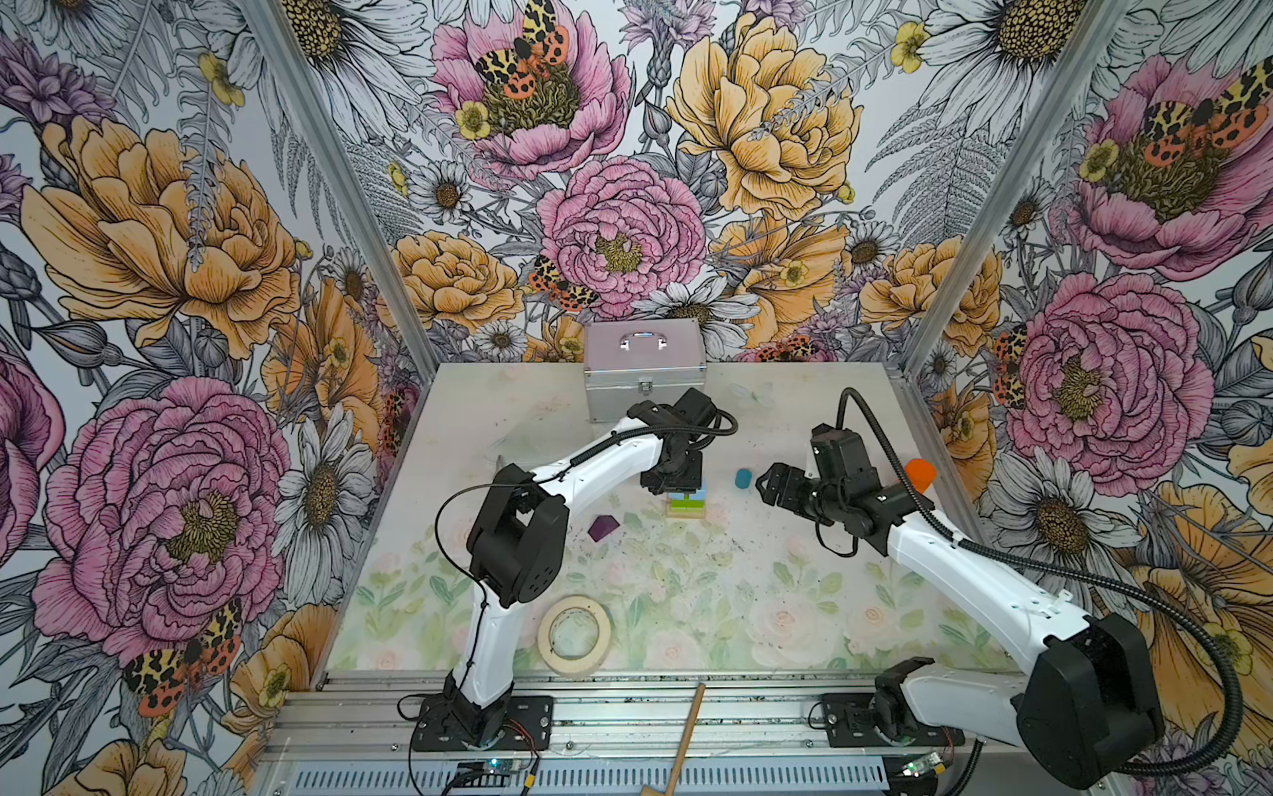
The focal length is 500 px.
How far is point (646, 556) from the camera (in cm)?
92.5
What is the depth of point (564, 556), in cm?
55.6
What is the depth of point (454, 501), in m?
0.498
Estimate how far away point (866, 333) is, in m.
1.214
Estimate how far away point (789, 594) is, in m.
0.887
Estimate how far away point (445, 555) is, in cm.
51.0
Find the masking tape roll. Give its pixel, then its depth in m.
(561, 664), 0.777 m
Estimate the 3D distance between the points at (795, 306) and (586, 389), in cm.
51.0
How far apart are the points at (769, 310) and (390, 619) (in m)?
0.966
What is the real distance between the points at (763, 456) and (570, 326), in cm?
53.0
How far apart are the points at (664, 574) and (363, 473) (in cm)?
61.1
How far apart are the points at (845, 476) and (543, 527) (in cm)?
38.7
